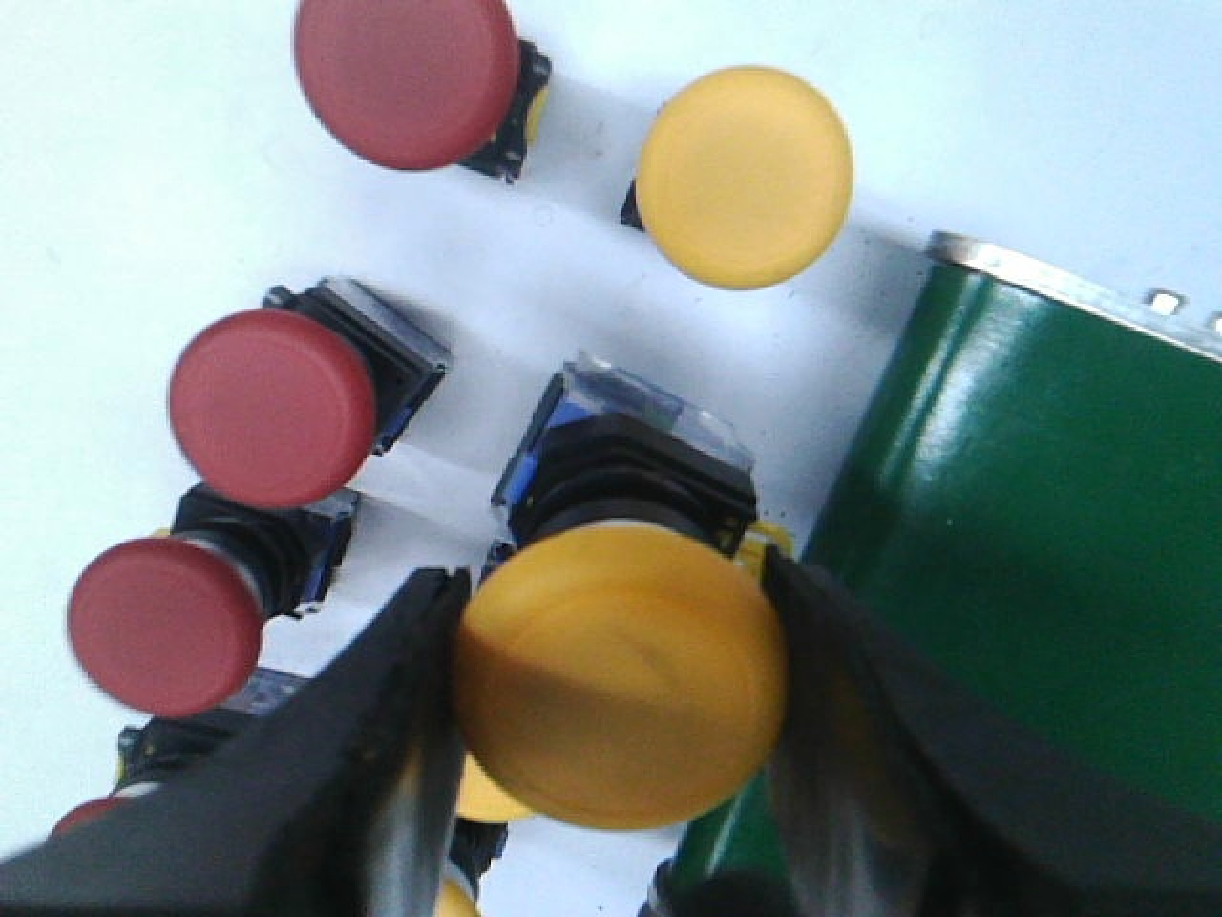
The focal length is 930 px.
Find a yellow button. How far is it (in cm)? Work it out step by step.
Position in the image: (745, 172)
Edges: (744, 67), (744, 287)
Apparent size = 287 - 67 = 220 px
Real size ≈ 3.8 cm
Depth = focal length * real size / apparent size = 930 * 3.8 / 220 = 16.1 cm
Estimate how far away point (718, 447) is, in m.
0.181
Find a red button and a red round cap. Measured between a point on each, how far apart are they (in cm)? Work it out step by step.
Red button: pixel (163, 616), depth ≈ 18.5 cm
Red round cap: pixel (273, 400), depth ≈ 17.6 cm
Offset in the image plane ≈ 4.9 cm
Depth offset = 18.5 - 17.6 = 0.9 cm
Distance = sqrt(offset in the image plane^2 + depth offset^2) = sqrt(4.9^2 + 0.9^2) = 5.0 cm
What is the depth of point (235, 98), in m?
0.237
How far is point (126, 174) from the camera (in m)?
0.241
